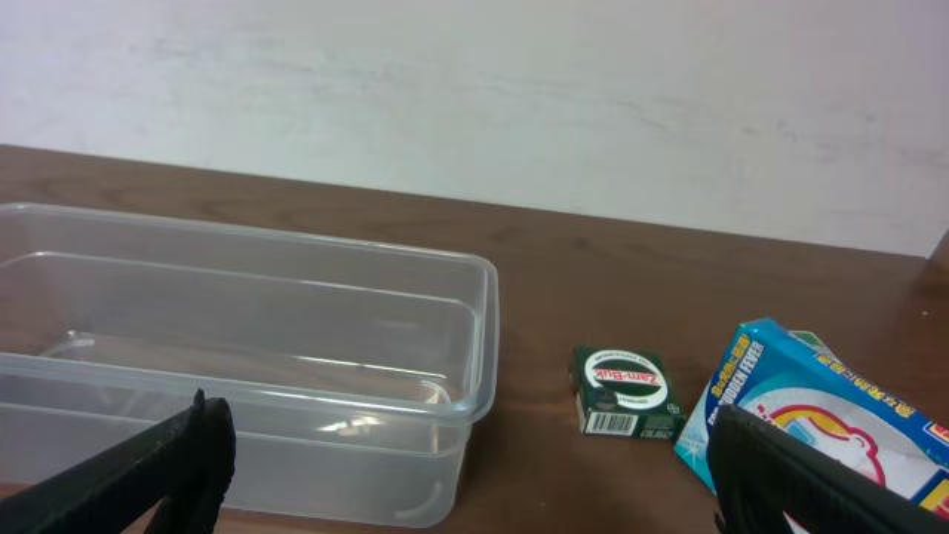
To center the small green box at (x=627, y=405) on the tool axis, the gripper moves 10.0 centimetres to the right and 13.8 centimetres down.
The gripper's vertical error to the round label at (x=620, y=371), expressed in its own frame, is 13.3 centimetres down.
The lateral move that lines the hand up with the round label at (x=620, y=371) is 10.2 centimetres to the right.
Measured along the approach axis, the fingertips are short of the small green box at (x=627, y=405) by 17.0 centimetres.
